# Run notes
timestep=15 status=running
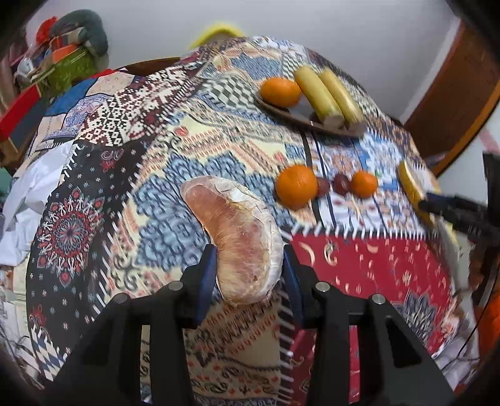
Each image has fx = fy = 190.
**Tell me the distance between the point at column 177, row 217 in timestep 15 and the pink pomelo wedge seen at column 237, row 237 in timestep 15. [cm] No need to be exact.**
roughly 5 centimeters

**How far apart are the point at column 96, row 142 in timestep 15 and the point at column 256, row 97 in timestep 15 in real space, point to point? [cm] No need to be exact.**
That's roughly 24 centimeters.

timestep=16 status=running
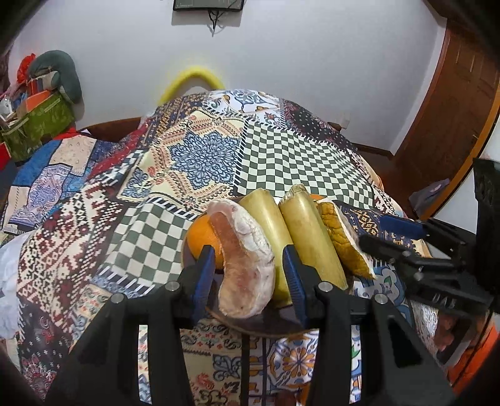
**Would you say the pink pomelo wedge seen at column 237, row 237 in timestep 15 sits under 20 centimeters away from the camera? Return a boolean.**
true

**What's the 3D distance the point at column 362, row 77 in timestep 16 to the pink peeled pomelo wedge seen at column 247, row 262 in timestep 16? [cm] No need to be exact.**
Close to 168 centimeters.

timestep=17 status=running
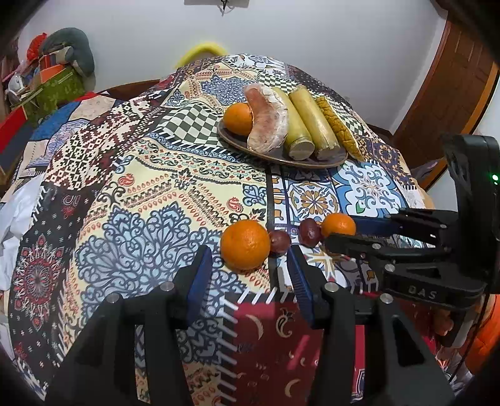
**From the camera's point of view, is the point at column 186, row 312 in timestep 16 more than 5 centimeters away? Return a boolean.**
true

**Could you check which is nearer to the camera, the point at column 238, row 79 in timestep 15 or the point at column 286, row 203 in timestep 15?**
The point at column 286, row 203 in timestep 15, it seems.

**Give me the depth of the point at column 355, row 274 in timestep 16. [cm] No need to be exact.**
It's about 17 centimeters away.

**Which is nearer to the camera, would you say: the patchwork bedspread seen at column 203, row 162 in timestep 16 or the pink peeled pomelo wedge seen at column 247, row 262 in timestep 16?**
Should be the pink peeled pomelo wedge.

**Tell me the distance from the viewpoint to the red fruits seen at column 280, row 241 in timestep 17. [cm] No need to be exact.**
I'd say 14 centimeters.

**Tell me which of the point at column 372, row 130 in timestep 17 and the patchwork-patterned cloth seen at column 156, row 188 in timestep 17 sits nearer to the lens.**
the patchwork-patterned cloth seen at column 156, row 188 in timestep 17

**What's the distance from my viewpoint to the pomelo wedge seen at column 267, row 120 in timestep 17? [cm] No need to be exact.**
20 centimeters.

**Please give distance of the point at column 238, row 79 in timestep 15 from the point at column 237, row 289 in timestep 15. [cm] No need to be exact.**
Around 32 centimeters.

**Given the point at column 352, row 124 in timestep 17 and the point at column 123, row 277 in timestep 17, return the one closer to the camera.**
It looks like the point at column 123, row 277 in timestep 17 is nearer.

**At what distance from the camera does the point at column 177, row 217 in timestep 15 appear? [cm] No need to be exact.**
Maybe 13 centimeters.

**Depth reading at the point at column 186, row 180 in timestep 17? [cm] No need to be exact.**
About 18 centimeters from the camera.

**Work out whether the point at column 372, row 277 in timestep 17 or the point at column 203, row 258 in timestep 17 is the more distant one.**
the point at column 372, row 277 in timestep 17

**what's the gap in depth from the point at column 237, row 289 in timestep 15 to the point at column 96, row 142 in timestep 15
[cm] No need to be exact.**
9 centimeters more distance.

